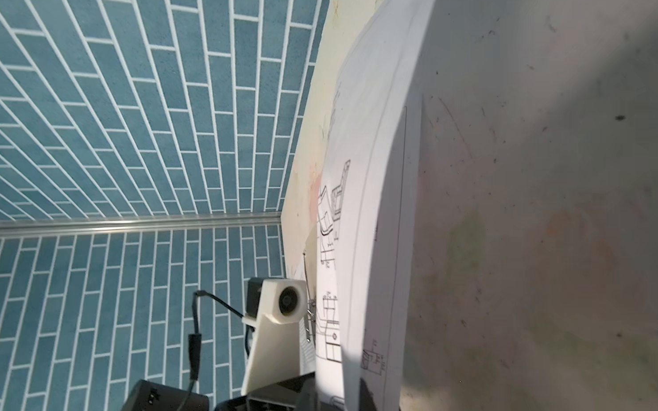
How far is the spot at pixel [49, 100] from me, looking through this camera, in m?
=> ~0.506 meters
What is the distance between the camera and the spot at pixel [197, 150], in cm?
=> ~68.1 centimeters
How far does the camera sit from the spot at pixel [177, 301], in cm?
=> ~82.8 centimeters
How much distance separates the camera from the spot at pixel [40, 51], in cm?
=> ~43.8 centimeters
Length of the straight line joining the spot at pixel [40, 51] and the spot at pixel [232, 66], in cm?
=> ~26.3 centimeters
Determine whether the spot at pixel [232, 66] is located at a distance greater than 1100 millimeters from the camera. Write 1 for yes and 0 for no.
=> 0
